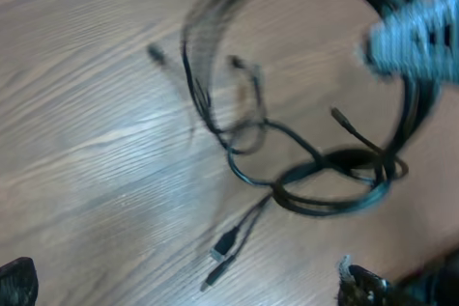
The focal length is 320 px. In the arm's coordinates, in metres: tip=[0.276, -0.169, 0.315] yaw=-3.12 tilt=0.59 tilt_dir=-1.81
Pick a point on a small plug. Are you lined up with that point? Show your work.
Small plug: pixel (223, 246)
Going straight down, the gripper lands at: (150, 218)
Offset right in the image ~ 0.099 m
Offset up in the image ~ -0.036 m
Image right, in the arm's axes = (cos(yaw), sin(yaw)) = (cos(-3.12), sin(-3.12)) = (-1.000, -0.022)
Image up, in the arm's axes = (-sin(yaw), cos(yaw)) = (0.022, -1.000)
Move = offset right * image right + offset up * image up = 0.099 * (-1.000, -0.022) + (-0.036) * (0.022, -1.000) = (-0.100, 0.034) m
Goal = tip + move = (0.276, -0.169) + (-0.100, 0.034) = (0.176, -0.135) m
Length of the move = sqrt((-0.100)**2 + 0.034**2) = 0.106 m
Lined up (within 0.02 m)? 0.106 >= 0.02, so no
